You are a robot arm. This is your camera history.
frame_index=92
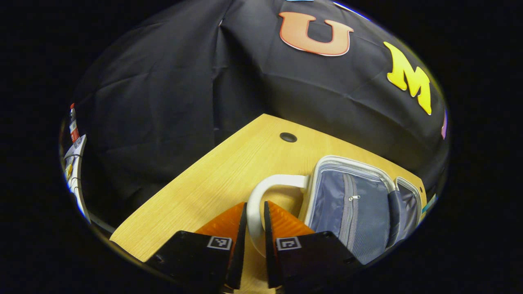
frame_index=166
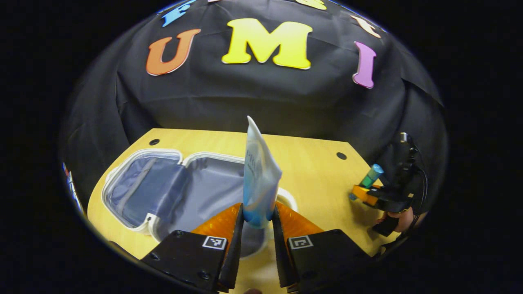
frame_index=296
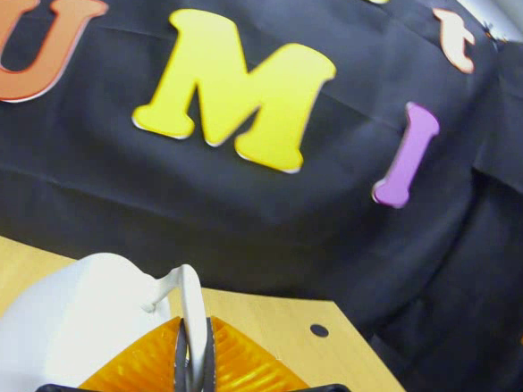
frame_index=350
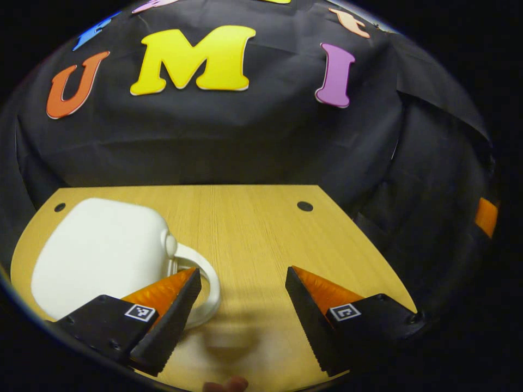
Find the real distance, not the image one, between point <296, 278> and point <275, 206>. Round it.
~0.34 meters
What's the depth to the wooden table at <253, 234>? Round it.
~0.35 meters
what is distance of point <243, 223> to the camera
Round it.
~0.37 meters
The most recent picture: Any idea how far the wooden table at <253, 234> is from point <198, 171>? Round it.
~0.25 meters
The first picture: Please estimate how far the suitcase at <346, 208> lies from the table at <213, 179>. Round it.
~0.21 meters
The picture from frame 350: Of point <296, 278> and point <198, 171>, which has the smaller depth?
point <296, 278>
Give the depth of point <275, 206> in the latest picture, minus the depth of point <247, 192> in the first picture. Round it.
0.27 meters
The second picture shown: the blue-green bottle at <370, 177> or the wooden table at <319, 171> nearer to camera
the blue-green bottle
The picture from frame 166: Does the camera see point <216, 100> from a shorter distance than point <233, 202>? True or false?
false
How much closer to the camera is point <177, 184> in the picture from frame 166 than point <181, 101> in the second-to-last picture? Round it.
0.20 meters
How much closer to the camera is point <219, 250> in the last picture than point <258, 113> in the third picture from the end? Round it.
0.21 meters
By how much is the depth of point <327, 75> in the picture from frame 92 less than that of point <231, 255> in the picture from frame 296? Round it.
0.24 meters
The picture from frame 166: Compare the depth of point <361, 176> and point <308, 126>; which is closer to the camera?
point <361, 176>
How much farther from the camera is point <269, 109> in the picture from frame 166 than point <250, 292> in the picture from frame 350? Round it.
0.26 meters
